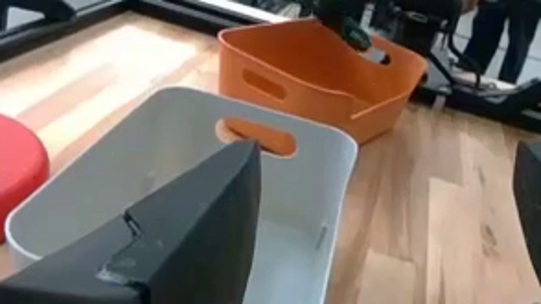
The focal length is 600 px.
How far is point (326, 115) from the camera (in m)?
0.492
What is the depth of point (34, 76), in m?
0.545
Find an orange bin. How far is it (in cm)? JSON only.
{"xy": [291, 81], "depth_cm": 48.4}
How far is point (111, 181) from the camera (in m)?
0.344
